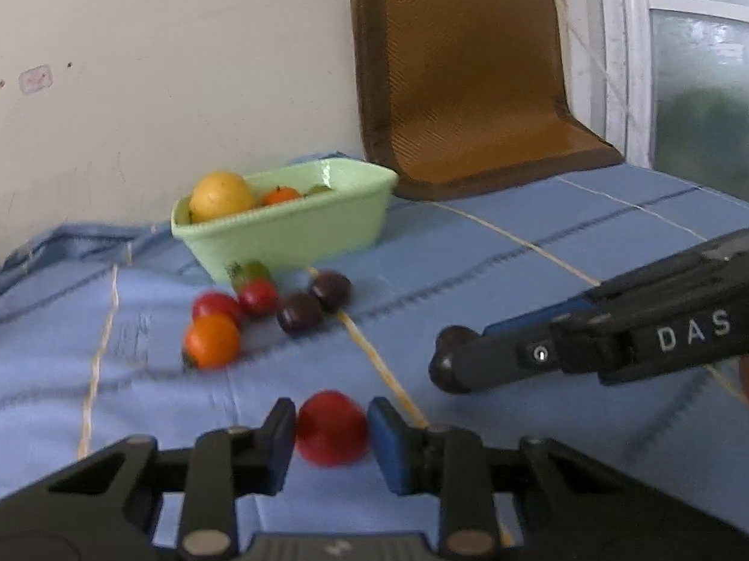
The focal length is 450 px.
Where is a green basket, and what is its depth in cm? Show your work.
Position in the image: (292, 235)
Endpoints: (185, 243), (390, 194)
Size in pixels = √((390 − 185)² + (243 − 194)²) = 211 px
Actual size ≈ 15.4 cm
Depth = focal length × actual size / size in pixels = 450 × 15.4 / 211 = 32.8 cm
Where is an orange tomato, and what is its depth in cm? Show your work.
Position in the image: (212, 341)
Endpoints: (183, 341), (240, 341)
Size in pixels = 240 − 183 = 57 px
Actual size ≈ 3.1 cm
Depth = focal length × actual size / size in pixels = 450 × 3.1 / 57 = 24.5 cm
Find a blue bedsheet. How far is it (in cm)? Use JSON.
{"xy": [109, 294], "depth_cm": 34.1}
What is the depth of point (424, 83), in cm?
49.5
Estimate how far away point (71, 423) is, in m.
0.208
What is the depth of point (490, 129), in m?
0.552
